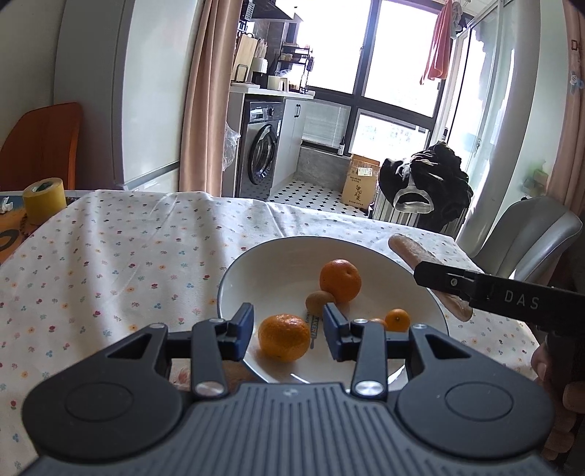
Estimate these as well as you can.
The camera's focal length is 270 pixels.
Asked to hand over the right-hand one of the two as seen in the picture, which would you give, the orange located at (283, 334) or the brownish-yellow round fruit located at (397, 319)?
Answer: the brownish-yellow round fruit
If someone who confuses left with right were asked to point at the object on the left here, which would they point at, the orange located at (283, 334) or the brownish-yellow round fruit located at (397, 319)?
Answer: the brownish-yellow round fruit
